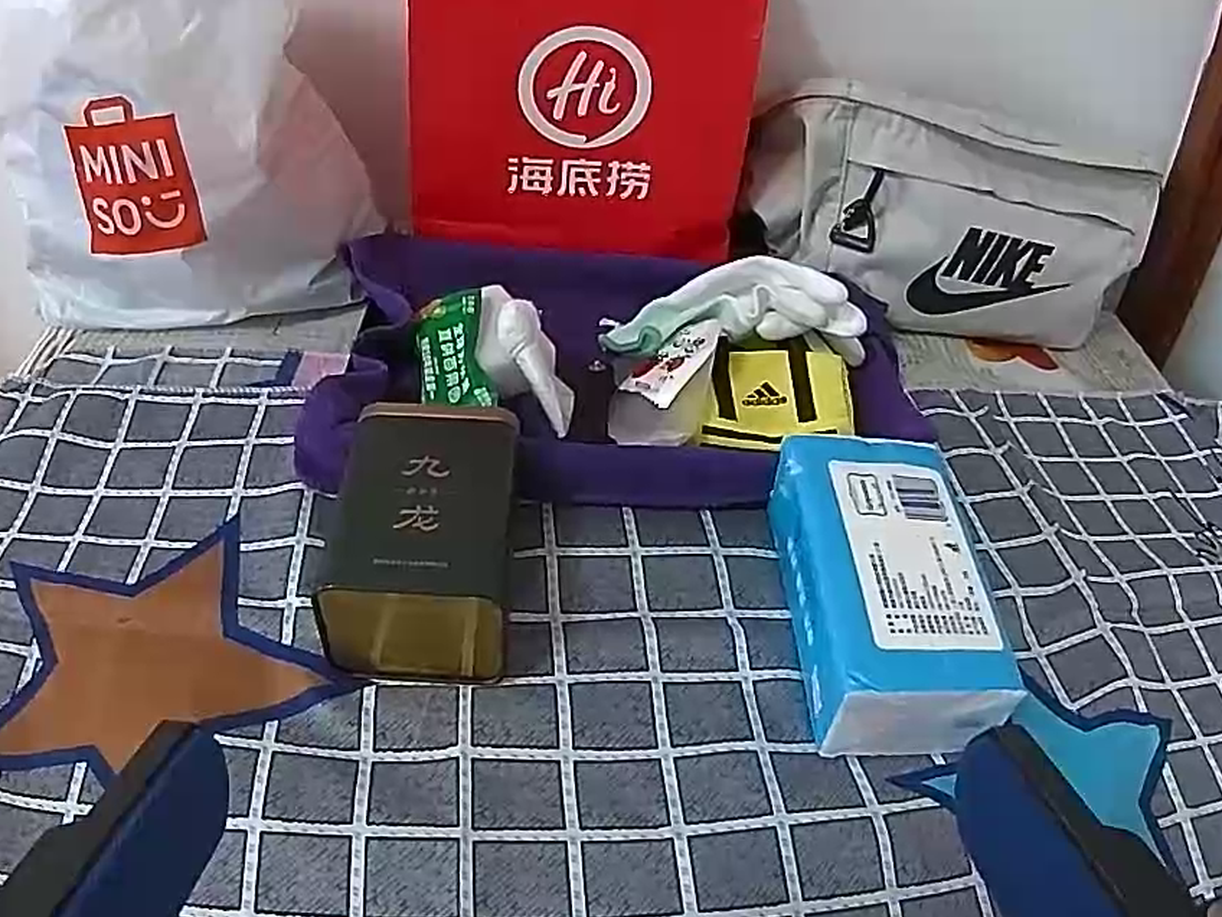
Q1. If this photo were rotated 90 degrees counterclockwise, would the blue tissue pack at (895, 588) end up nearer the bottom or top?
A1. Top

Q2. In a camera coordinate system whose z axis points into the scene, would the blue tissue pack at (895, 588) sit at a lower z than the grey Nike pouch at (969, 229)?
A2. Yes

